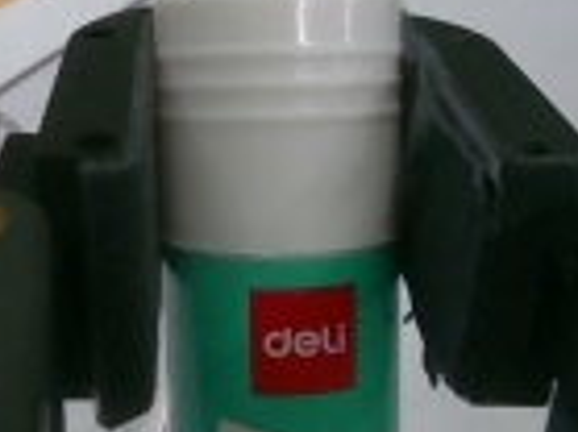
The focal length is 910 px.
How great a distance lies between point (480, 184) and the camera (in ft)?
0.27

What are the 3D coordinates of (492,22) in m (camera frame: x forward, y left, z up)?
(0.388, -0.086, 0.082)

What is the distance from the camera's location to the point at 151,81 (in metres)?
0.10

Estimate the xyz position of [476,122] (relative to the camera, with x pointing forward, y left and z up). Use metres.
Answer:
(0.087, -0.017, 0.009)

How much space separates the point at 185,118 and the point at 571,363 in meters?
0.04

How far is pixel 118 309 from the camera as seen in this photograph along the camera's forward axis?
0.271 feet

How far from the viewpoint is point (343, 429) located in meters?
0.10

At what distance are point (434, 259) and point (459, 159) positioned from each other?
11 mm

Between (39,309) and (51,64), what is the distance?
0.28 m

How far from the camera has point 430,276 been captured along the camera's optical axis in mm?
96

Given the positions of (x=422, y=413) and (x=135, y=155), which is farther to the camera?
(x=422, y=413)

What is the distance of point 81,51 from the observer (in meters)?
0.10

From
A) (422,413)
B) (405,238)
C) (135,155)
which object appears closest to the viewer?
(135,155)

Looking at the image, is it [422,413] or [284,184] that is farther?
[422,413]

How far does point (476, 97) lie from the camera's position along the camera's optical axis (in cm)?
9.1

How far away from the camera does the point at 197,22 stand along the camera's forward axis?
0.311ft

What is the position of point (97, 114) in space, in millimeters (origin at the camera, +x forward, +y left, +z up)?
(86, 19, 10)

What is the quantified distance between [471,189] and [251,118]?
24 mm

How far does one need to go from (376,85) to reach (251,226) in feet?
0.07

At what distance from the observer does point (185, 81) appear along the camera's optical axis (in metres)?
0.10

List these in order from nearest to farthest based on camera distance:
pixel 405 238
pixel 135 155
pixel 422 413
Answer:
pixel 135 155 < pixel 405 238 < pixel 422 413
